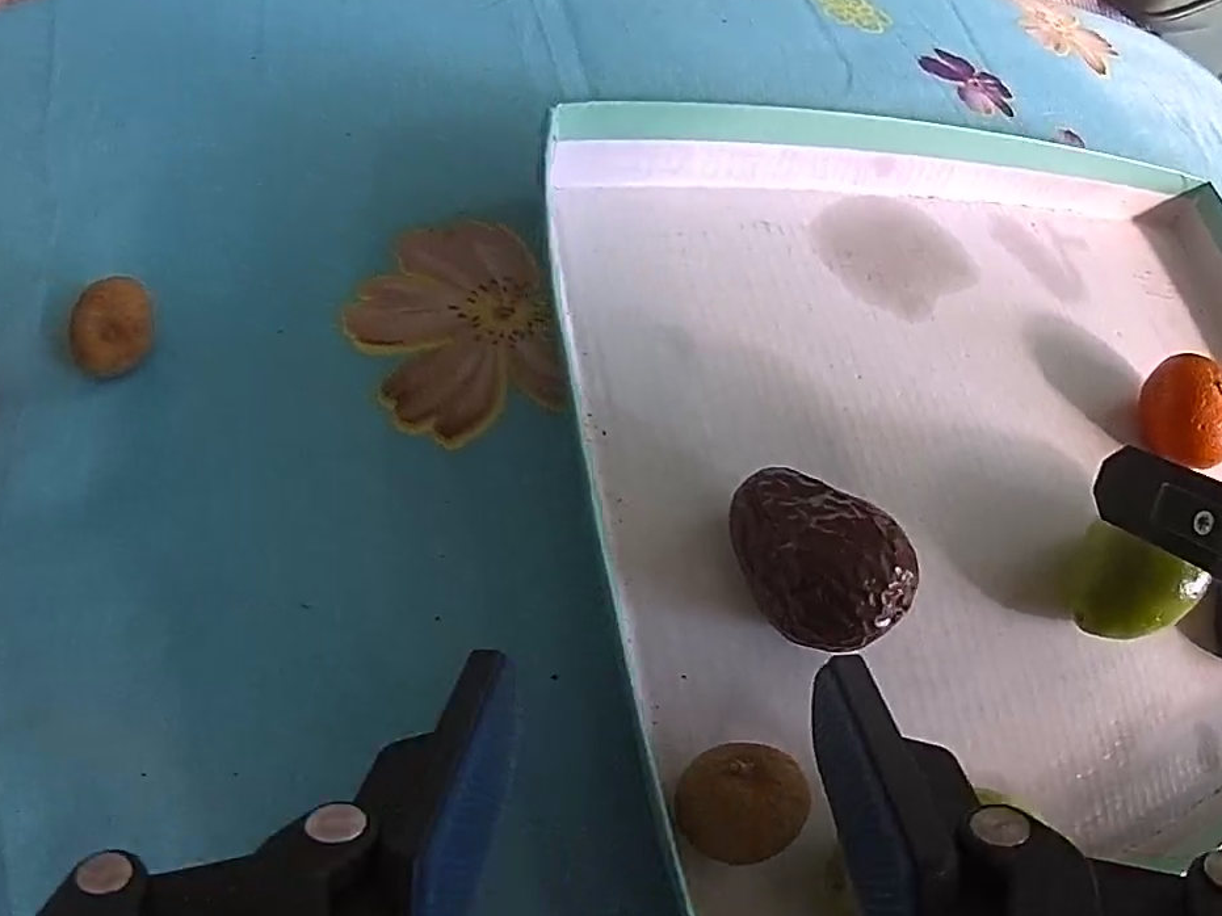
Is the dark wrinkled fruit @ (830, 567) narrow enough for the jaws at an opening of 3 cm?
no
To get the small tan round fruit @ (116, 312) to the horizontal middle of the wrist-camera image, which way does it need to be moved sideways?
right
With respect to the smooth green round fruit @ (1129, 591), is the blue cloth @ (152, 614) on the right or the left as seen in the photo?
left
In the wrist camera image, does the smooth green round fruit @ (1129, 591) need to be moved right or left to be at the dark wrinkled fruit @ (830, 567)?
left
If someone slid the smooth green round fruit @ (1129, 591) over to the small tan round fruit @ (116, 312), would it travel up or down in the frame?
up
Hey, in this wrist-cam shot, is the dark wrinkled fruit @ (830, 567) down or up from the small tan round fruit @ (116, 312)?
down
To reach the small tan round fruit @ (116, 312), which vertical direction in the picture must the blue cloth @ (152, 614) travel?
up
